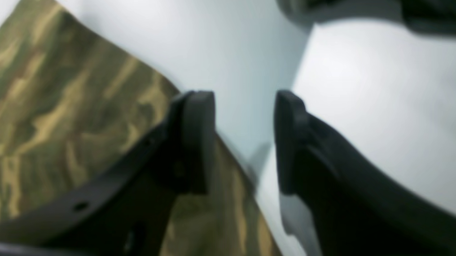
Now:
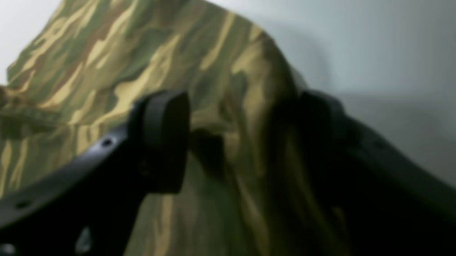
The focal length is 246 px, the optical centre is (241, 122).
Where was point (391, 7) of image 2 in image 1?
[229, 60]
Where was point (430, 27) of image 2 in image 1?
[249, 72]
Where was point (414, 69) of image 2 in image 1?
[242, 99]
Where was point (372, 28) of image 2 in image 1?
[219, 74]
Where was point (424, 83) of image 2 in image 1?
[247, 107]
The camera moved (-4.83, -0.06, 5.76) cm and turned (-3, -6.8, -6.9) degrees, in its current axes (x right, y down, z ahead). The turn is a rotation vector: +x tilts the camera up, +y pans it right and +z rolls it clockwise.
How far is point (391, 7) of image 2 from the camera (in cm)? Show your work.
Same point in image 1: (229, 60)
Lens distortion: small
Corrected for the turn = (229, 60) rotated by (3, 6.8, 6.9) degrees = (267, 47)
Shift in x = 267 - 391 = -124 px
Pixels from centre = 267 - 241 = 26 px
Depth = (focal length × move right - pixels from centre × move ahead) / shift = (246 × (-4.83) - 26 × 5.76) / (-124) = (-1188.18 - 149.76) / (-124) = -1337.94 / (-124) = 10.8 cm
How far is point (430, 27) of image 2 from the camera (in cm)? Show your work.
Same point in image 1: (249, 72)
Lens distortion: small
Corrected for the turn = (249, 72) rotated by (3, 6.8, 6.9) degrees = (286, 61)
Shift in x = 286 - 430 = -144 px
Pixels from centre = 286 - 241 = 45 px
Depth = (focal length × move right - pixels from centre × move ahead) / shift = (246 × (-4.83) - 45 × 5.76) / (-144) = (-1188.18 - 259.2) / (-144) = -1447.38 / (-144) = 10.1 cm
